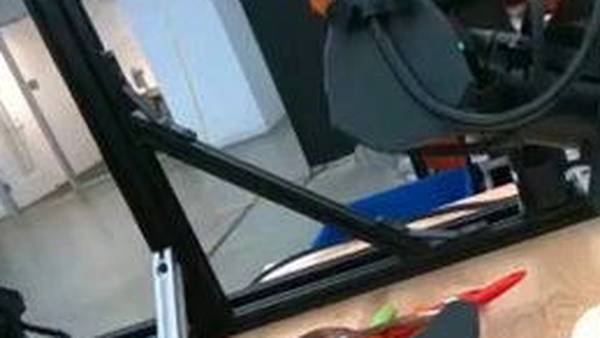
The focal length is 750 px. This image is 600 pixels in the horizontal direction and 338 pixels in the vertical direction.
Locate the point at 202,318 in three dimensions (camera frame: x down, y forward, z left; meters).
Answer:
(0.150, 0.780, 0.092)

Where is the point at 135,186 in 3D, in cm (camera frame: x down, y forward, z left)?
(1.8, 75.7, 14.8)

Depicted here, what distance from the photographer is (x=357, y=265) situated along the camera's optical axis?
777 millimetres

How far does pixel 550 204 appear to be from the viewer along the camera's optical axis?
0.692 metres

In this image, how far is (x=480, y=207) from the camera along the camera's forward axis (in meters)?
0.780

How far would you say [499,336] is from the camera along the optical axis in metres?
0.548

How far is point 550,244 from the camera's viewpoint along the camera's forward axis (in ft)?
2.182

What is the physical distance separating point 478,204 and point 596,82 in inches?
18.76

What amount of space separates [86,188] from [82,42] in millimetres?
5035

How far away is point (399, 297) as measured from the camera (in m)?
0.696

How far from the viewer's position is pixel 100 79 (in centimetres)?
73.6

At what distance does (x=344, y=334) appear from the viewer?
2.118ft

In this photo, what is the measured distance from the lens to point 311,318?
0.740 metres

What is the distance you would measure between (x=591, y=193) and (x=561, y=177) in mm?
397

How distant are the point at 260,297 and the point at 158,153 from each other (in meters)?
0.182

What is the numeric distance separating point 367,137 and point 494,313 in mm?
318

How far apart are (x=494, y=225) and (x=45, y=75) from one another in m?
4.968

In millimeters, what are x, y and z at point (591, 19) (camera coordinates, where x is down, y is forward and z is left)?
(-69, 324, -132)
